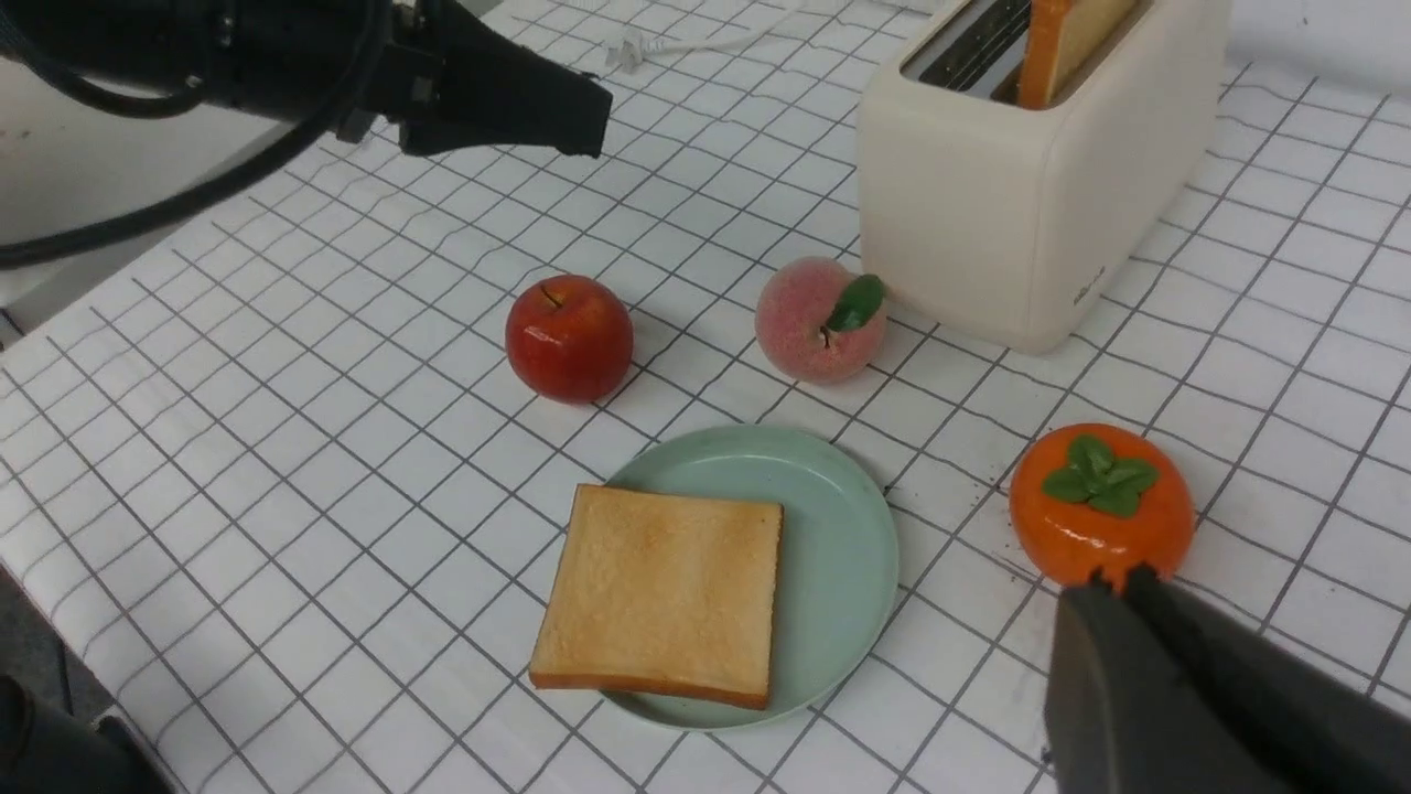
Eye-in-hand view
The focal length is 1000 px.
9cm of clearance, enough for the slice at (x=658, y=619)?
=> nope
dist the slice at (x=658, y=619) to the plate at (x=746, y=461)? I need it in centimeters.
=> Approximately 13.3cm.
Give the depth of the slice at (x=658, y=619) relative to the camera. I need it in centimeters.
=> I'd say 50.9cm.
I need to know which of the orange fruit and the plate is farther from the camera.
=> The plate is further.
